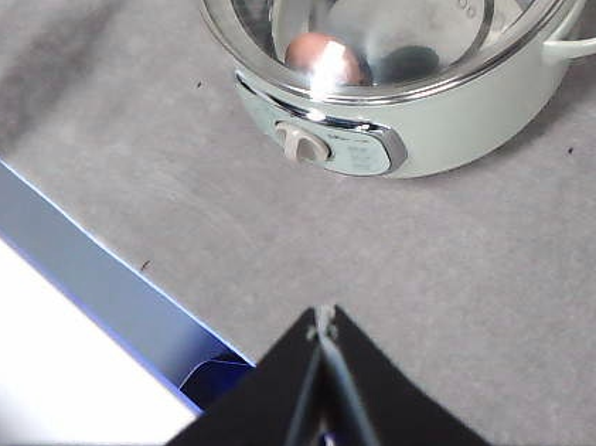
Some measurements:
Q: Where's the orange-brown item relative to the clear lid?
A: Under the lid, inside the pot
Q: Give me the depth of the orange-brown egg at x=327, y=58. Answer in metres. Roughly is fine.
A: 0.45m.
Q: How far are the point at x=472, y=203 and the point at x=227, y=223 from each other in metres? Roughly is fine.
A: 0.19m.
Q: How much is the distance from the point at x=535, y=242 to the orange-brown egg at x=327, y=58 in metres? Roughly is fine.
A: 0.19m.
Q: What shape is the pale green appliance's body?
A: It's round, like a shallow pot.
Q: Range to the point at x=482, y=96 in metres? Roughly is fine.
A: 0.36m.
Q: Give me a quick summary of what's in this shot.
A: A pale green electric cooker with a clear lid and a front knob sits on a grey surface, with an orange-brown egg-like item inside, a blue-and-white edge at the left and dark gripper parts at the bottom.
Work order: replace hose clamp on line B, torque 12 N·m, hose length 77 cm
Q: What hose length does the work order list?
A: The hose length is listed as 77 cm.
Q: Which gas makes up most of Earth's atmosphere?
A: Nitrogen
